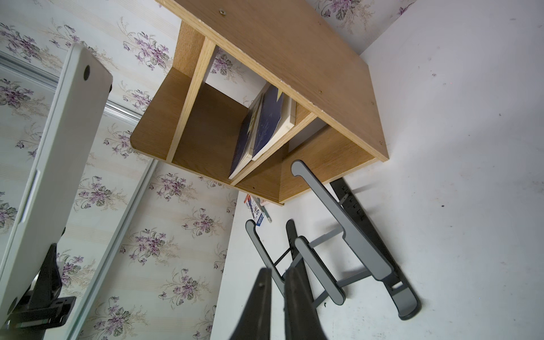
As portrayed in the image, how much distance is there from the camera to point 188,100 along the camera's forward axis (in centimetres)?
27.4

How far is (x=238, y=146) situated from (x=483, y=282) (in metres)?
0.469

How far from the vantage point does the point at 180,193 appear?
0.847 meters

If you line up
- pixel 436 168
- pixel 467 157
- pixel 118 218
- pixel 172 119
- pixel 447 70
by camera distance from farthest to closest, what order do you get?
pixel 118 218 > pixel 172 119 > pixel 447 70 > pixel 436 168 > pixel 467 157

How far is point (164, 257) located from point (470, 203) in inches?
34.53

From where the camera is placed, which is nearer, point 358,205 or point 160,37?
point 358,205

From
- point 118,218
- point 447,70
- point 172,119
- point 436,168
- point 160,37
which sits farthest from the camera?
point 118,218

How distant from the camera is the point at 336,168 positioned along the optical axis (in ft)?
1.317

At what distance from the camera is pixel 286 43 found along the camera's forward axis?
0.899 feet

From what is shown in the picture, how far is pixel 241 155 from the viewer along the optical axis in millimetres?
433

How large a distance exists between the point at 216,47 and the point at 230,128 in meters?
0.342

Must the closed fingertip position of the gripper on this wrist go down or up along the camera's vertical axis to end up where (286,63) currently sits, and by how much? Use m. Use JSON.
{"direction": "up", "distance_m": 0.182}

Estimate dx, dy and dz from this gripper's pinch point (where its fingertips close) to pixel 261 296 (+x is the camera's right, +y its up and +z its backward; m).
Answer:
(-0.005, 0.005, 0.021)

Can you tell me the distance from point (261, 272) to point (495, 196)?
282 mm

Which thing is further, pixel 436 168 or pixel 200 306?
pixel 200 306

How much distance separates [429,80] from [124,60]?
2.853ft

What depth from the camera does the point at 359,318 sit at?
28.2cm

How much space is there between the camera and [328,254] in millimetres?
367

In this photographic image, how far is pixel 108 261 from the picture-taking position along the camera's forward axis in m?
0.642

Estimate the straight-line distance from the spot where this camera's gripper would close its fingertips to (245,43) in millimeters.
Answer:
226

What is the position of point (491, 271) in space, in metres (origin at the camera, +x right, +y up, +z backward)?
(0.225, -0.098, -0.196)

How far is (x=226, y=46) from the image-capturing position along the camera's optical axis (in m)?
0.207

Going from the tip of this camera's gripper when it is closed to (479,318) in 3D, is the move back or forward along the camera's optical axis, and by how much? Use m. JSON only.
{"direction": "forward", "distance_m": 0.097}

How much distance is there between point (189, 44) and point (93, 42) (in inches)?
16.34

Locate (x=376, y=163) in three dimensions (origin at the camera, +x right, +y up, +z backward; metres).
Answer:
(0.187, 0.009, -0.344)

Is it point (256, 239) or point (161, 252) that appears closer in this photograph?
point (256, 239)

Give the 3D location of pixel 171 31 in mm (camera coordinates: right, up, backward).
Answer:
(-303, 380, -565)
